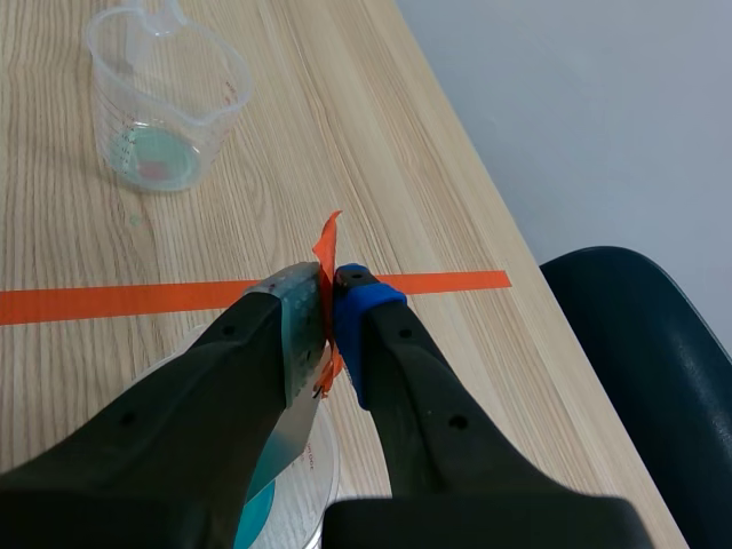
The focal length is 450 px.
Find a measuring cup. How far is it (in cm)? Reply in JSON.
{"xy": [172, 82], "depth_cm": 32.4}
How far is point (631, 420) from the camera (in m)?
0.450
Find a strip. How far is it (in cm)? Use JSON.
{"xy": [66, 303], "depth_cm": 24.1}
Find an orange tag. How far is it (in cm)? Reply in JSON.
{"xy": [328, 271], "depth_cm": 12.6}
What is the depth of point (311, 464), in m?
0.263
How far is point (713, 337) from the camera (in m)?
0.460
